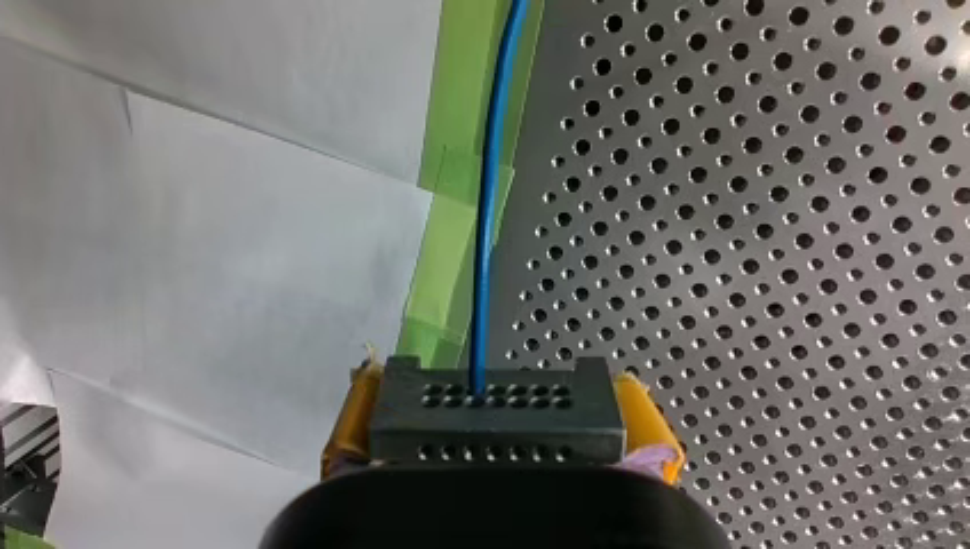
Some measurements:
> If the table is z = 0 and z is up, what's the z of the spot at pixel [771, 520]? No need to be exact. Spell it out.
Zero millimetres
